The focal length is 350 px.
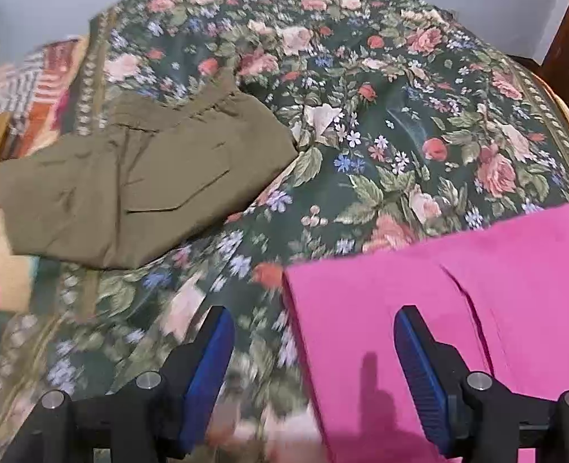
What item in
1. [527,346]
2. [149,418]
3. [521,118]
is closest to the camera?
[149,418]

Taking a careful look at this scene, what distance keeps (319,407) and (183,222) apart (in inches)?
8.32

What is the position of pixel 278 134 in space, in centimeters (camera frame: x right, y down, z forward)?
(-0.6, -8.5, 29.7)

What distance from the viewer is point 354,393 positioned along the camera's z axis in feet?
0.484

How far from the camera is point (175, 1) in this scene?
0.445 meters

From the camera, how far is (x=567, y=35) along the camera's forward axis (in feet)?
4.369

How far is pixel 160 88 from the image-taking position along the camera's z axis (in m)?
0.419

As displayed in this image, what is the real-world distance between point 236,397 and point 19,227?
262 millimetres

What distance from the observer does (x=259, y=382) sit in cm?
18.4

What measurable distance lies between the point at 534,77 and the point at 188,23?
1.820ft

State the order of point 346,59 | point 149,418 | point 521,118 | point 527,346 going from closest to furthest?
point 149,418, point 527,346, point 521,118, point 346,59

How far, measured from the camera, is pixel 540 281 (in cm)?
21.0

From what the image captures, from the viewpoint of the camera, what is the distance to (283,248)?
23.7 centimetres

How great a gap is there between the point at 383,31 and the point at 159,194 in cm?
40.9

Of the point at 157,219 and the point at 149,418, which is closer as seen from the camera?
the point at 149,418

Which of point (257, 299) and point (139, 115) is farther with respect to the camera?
point (139, 115)

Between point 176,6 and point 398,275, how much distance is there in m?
0.512

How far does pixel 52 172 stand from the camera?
1.055ft

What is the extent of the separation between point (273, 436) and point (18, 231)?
290mm

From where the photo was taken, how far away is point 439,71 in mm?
397

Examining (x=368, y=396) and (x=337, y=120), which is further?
(x=337, y=120)

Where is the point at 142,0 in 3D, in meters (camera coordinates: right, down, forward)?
(-0.246, -0.380, 0.449)

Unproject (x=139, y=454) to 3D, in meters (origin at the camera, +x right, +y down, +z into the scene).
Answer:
(-0.029, 0.043, 0.053)
